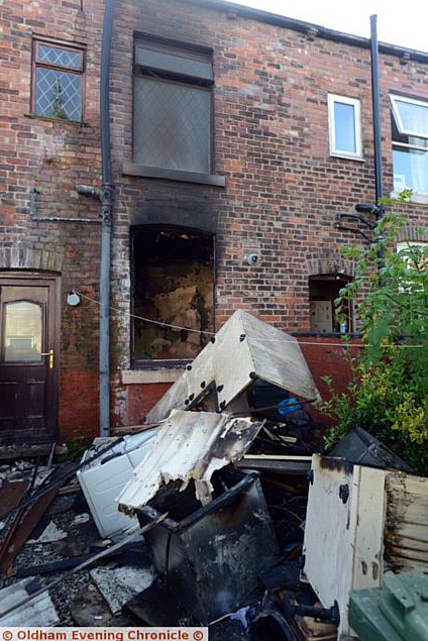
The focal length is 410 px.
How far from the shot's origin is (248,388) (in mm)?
3384

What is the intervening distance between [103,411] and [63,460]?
0.79 meters

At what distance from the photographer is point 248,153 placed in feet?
21.7

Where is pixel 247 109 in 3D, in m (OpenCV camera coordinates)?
(0.54, -3.39, 6.65)

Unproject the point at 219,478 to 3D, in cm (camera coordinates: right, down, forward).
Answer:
(4, 118, 309)

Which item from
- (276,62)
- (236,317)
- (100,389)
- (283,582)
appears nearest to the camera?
(283,582)

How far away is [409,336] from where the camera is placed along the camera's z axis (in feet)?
8.89

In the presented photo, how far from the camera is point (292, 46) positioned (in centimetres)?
702

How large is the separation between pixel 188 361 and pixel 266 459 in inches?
130

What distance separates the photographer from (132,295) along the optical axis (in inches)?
234

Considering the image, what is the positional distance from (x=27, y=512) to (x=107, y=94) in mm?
5308

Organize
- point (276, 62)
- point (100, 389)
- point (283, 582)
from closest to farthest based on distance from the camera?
point (283, 582)
point (100, 389)
point (276, 62)

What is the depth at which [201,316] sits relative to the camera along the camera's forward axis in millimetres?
7543

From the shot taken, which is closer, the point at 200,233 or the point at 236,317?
the point at 236,317

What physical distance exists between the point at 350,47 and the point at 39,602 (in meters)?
9.02

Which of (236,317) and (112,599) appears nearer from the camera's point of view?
(112,599)

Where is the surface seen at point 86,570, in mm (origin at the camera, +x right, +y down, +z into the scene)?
(-997, 1956, 3235)

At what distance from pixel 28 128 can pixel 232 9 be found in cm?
378

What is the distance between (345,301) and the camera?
7.51 meters

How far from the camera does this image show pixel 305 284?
22.3ft

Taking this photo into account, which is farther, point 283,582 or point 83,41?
point 83,41

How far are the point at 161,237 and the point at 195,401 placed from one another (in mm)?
3783

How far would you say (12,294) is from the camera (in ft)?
18.1
